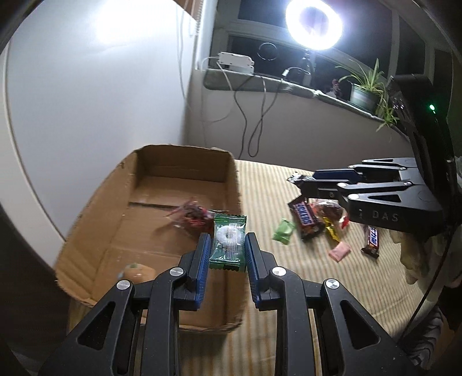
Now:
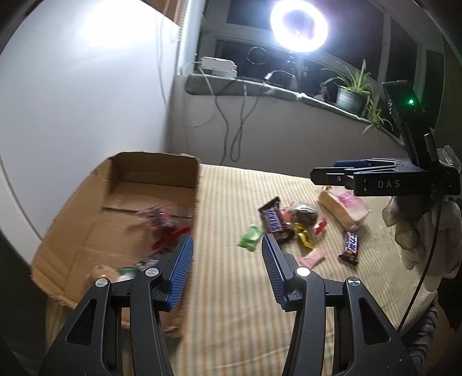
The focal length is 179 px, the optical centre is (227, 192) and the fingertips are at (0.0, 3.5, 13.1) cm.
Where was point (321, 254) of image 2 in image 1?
[347, 247]
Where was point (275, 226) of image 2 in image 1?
[307, 220]
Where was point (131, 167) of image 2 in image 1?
[158, 161]
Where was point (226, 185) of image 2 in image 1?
[254, 180]
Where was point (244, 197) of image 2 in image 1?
[273, 192]
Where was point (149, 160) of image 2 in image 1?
[177, 154]
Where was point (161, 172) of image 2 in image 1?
[190, 166]
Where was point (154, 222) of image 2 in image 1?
[197, 217]
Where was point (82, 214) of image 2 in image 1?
[109, 210]
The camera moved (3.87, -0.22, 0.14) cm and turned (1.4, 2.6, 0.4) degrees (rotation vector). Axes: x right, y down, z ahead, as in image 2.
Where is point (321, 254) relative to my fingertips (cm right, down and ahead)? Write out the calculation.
Same point in image 1: (347, 247)
Lens distortion: too large to triangulate
Depth by eye ≈ 23.7 cm
Right of the camera ≈ 14.7 cm
Down from the camera ≈ 9.7 cm
From the fingertips = (right, down, depth) - fingertips = (14.7, 9.7, 23.7) - (0.0, 3.5, 13.1) = (14.7, 6.2, 10.6) cm
Between the fingers? no
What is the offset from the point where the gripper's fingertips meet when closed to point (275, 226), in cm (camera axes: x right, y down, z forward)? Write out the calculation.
Same point in image 1: (307, 220)
Lens distortion: too large to triangulate
Depth by eye ≈ 25.1 cm
Right of the camera ≈ 7.1 cm
Down from the camera ≈ 5.0 cm
From the fingertips = (right, down, depth) - fingertips = (7.1, 5.0, 25.1) - (0.0, 3.5, 13.1) = (7.1, 1.5, 12.0) cm
Between the fingers? no
